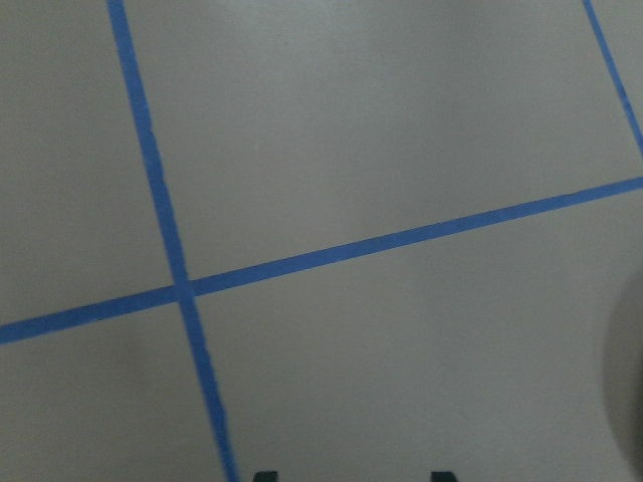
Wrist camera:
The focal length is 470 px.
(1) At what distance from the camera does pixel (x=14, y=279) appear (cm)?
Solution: 25.4 centimeters.
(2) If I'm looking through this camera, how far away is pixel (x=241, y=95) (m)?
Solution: The camera is 0.308 meters from pixel (x=241, y=95).
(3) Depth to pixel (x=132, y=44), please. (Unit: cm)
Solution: It's about 29.5 centimeters away.
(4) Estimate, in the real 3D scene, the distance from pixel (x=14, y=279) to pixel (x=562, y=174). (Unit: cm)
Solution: Best guess: 38.4 centimeters.
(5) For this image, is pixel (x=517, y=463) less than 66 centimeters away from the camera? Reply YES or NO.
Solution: YES
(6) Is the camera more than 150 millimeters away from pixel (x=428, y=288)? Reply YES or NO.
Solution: YES
